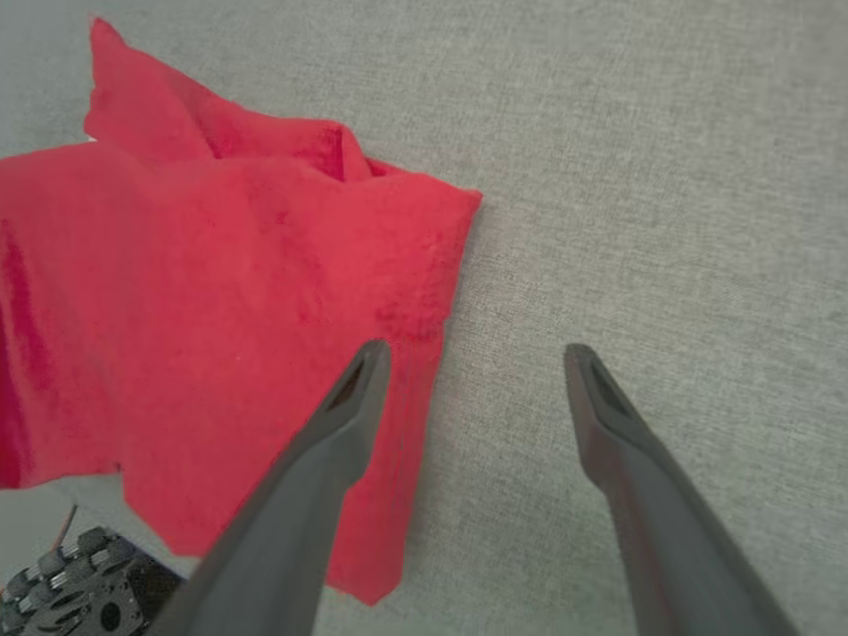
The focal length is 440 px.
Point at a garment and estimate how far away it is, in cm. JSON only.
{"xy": [193, 253], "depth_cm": 14.8}
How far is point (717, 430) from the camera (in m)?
0.134
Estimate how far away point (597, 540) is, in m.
0.138
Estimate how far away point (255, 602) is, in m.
0.055
